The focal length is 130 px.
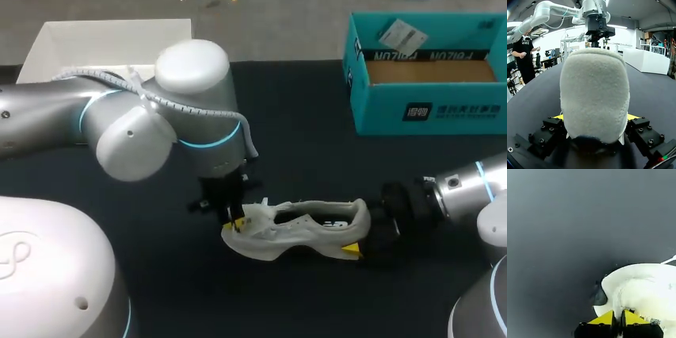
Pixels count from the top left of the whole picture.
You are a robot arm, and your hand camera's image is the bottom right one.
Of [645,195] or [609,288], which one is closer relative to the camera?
[609,288]

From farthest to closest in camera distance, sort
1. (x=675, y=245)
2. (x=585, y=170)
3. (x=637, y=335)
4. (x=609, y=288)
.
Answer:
(x=585, y=170) → (x=675, y=245) → (x=609, y=288) → (x=637, y=335)

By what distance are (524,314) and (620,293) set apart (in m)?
0.178

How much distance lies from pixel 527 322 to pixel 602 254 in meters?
0.176

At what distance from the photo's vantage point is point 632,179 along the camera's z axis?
0.170 meters

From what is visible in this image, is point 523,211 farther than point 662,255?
Yes

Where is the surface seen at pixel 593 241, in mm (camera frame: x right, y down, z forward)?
(3, -16, 172)

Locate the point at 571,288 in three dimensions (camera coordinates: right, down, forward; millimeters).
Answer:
(-30, 49, 173)

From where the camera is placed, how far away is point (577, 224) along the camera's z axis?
17.6 cm

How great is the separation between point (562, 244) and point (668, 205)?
0.562 ft

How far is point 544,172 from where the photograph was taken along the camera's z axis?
0.189 metres

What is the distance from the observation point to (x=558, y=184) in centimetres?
18.3

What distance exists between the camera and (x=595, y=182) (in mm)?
176

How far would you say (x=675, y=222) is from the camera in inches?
6.26

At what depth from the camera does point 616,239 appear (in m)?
0.168

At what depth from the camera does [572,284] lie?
17.3cm

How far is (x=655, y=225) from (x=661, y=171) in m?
0.112
